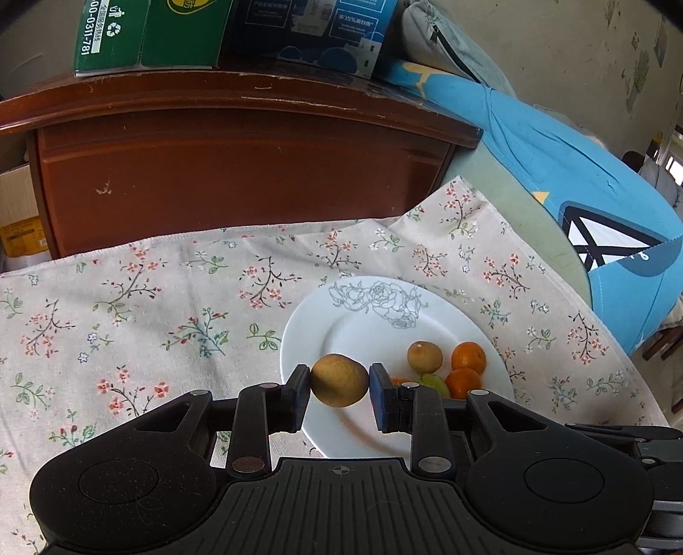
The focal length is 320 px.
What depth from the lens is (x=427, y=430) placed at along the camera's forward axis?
0.246 feet

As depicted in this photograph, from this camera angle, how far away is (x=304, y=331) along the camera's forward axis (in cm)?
23.5

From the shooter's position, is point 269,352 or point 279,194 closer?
point 269,352

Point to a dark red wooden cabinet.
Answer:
[239, 171]

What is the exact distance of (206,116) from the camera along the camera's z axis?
0.203 m

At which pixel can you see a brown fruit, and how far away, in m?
(340, 380), 0.140 m

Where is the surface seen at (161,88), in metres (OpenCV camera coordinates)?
(-0.125, -0.142, 0.159)

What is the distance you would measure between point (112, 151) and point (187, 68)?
0.088m

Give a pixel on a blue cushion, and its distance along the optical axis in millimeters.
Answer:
[598, 205], 226 millimeters

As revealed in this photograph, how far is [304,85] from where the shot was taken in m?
0.208

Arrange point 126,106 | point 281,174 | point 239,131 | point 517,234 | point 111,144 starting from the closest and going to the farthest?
point 126,106, point 111,144, point 239,131, point 281,174, point 517,234

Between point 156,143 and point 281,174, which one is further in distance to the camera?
point 281,174

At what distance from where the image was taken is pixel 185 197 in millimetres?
249

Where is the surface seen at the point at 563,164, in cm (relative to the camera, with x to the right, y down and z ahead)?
(22.8, -13.5, 25.0)

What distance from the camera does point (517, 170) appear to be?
29.9 cm

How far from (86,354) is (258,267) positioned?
165 millimetres

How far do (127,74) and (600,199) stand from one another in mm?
408

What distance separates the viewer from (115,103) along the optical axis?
148 mm

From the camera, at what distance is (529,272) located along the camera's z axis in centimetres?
29.5

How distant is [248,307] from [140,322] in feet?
0.294

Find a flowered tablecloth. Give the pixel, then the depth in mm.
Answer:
(150, 308), 218 mm
